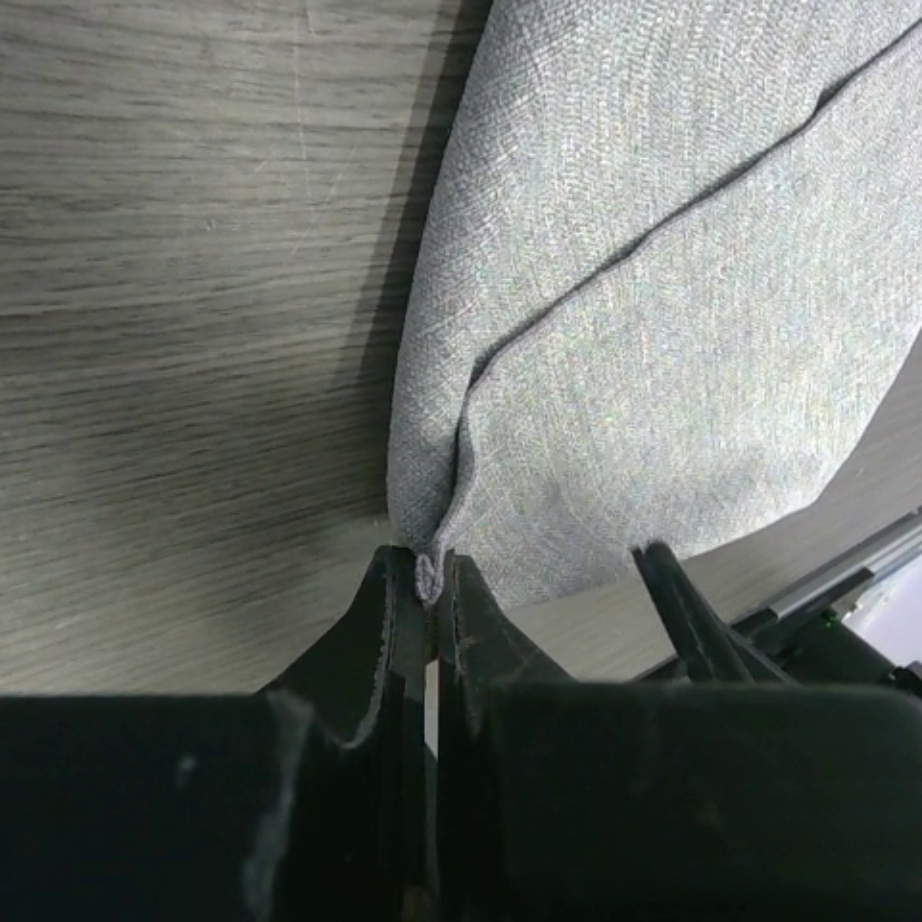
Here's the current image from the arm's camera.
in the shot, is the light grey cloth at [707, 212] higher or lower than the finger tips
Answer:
In the shot, the light grey cloth at [707, 212] appears higher than the finger tips.
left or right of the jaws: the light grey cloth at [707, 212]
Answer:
Confirmed: right.
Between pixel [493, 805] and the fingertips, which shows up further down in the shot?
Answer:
Pixel [493, 805] is further down in the shot.
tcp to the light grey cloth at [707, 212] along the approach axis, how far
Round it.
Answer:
Roughly 3 inches.
